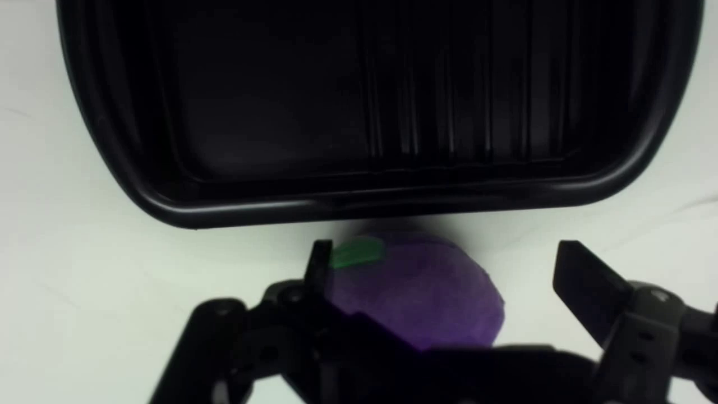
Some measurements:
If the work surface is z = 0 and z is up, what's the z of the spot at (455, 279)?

5.5 centimeters

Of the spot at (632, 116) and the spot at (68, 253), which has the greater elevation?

the spot at (632, 116)

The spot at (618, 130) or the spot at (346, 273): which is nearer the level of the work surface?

the spot at (618, 130)

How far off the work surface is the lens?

20.3 centimeters

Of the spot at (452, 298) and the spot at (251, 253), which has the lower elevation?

the spot at (251, 253)

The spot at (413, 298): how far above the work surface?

6.5 centimeters

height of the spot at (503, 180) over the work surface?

2.5 centimeters

